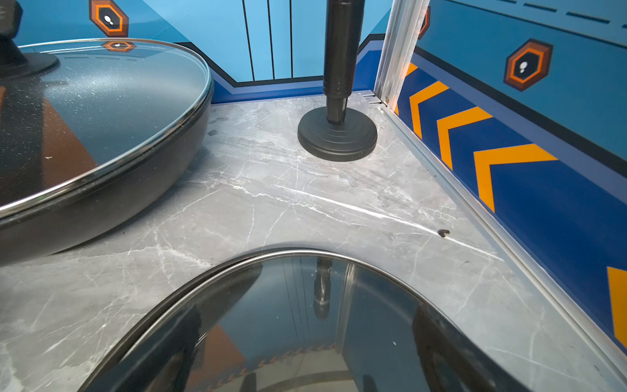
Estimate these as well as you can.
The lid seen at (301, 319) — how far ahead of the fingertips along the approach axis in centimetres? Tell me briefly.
Looks like 4.2 cm.

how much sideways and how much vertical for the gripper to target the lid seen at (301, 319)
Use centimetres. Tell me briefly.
Adjust 0.5 cm left and 6.1 cm down.

